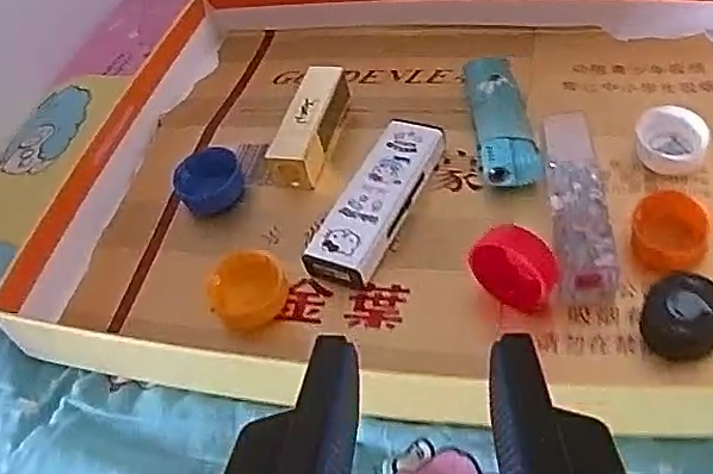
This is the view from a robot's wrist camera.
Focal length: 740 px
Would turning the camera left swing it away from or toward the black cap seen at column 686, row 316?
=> Away from.
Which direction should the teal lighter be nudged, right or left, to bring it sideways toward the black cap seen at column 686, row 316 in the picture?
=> Right.
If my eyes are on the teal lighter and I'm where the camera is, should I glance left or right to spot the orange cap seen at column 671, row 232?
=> Right.
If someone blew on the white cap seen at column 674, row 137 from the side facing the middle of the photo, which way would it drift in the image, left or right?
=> Right.
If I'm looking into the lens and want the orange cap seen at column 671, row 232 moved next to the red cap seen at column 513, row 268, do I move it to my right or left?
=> Right.
